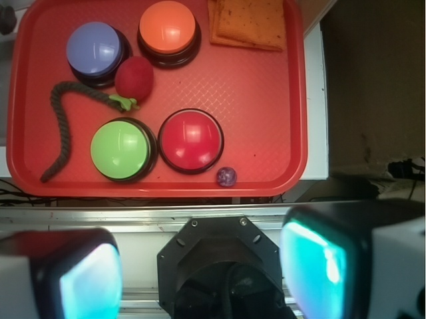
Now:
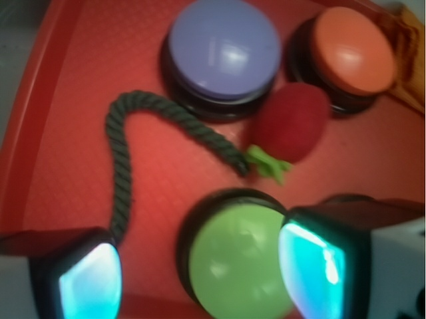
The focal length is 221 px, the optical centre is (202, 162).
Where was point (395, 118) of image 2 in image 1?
[218, 57]
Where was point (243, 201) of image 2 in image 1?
[113, 121]
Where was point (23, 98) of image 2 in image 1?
[12, 98]
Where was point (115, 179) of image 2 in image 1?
[60, 127]
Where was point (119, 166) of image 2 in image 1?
[60, 120]
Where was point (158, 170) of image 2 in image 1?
[80, 118]
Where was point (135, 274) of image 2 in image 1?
[78, 171]
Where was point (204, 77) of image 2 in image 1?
[83, 67]
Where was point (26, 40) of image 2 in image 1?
[8, 70]
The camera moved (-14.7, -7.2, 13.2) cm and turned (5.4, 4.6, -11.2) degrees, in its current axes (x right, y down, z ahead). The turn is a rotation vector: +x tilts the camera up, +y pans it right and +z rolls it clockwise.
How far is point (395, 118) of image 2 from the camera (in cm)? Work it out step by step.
Same point in image 1: (218, 57)
Lens distortion: too large to triangulate
Depth ≈ 17.8 cm
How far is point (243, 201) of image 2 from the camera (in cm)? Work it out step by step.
Same point in image 1: (113, 121)
Lens distortion: small
Corrected for the turn = (113, 121) rotated by (-5.4, -4.6, 11.2) degrees = (101, 123)
Disparity in x = 101 - 243 = -142 px
Pixels from centre = 101 - 202 = -101 px
Depth = (focal length × move right - pixels from centre × move ahead) / disparity = (221 × (-14.7) - (-101) × 13.2) / (-142) = (-3248.7 - (-1333.2)) / (-142) = -1915.5 / (-142) = 13.5 cm
